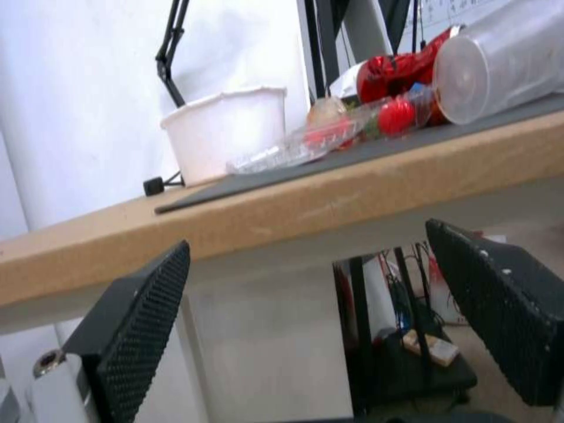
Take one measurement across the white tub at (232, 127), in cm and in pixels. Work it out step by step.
True span ≈ 19.2 cm
Opposite edges: (174, 153), (283, 106)
Span in the image = √((283 - 174)² + (153 - 106)²) = 119 px
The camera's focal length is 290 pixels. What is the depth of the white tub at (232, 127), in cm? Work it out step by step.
Depth = focal length × true span / span in the image = 290 × 19.2 / 119 = 46.8 cm
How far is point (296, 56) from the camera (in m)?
0.74
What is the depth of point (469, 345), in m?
1.22
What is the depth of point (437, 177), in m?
0.15
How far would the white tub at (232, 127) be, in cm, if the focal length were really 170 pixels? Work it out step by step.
Depth = focal length × true span / span in the image = 170 × 19.2 / 119 = 27.4 cm
